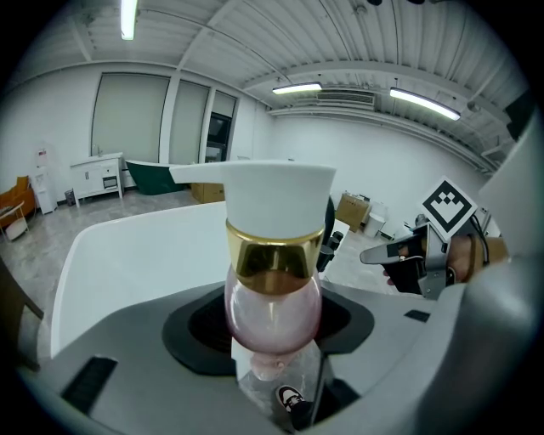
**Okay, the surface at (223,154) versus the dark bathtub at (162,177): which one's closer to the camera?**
The dark bathtub at (162,177)

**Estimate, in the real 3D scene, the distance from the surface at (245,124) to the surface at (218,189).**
2.62 m

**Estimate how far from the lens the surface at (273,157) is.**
4.22 m

